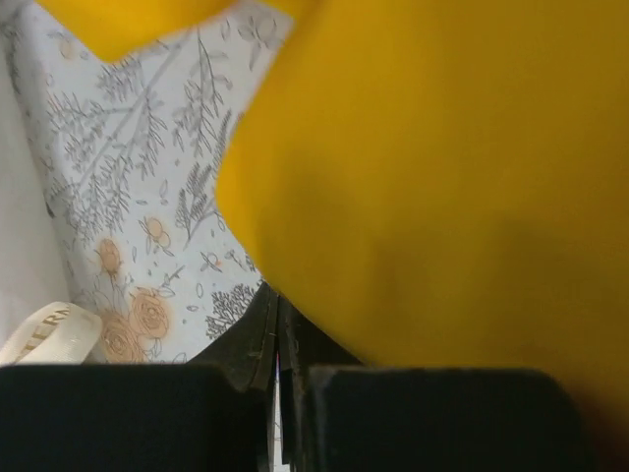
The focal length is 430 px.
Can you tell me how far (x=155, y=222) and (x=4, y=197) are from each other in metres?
0.093

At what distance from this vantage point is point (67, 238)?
238mm

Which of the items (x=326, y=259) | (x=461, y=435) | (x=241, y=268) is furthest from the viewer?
(x=241, y=268)

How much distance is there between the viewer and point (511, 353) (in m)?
0.085

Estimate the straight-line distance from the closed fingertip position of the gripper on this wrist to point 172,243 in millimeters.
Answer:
75

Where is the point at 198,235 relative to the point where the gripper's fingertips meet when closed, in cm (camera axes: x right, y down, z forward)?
(-4.0, -2.0, 3.9)

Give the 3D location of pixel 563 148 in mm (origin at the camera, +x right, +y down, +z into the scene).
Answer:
(43, -15, 77)

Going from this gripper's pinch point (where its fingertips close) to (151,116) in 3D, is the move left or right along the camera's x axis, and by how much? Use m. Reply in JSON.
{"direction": "left", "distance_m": 0.059}

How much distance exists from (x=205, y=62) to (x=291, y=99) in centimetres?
8.2

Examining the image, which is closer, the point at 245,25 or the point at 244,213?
the point at 244,213

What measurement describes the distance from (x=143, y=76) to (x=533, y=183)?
0.161m

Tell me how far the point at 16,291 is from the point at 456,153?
0.244 m

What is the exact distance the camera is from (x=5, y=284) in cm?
22.1

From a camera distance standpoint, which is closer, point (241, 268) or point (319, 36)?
point (319, 36)

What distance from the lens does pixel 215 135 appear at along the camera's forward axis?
0.553 feet

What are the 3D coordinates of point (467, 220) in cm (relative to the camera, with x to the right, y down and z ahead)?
(2.9, -0.3, 8.5)

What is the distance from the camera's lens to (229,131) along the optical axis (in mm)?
165

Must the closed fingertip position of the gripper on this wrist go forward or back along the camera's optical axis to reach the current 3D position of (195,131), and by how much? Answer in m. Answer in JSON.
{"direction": "forward", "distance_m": 0.024}

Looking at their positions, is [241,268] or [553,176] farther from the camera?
[241,268]

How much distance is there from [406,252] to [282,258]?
3.1cm

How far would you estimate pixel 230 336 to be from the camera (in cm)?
9.4

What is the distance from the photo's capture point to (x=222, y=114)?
164 mm

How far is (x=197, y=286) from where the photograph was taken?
0.647 ft

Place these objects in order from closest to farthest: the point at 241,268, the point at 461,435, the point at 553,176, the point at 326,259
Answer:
the point at 461,435, the point at 553,176, the point at 326,259, the point at 241,268

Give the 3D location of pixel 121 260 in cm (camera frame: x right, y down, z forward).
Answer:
(-10.3, 1.3, 21.9)

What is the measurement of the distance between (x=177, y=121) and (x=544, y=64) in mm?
140

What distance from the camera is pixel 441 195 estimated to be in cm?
8.6
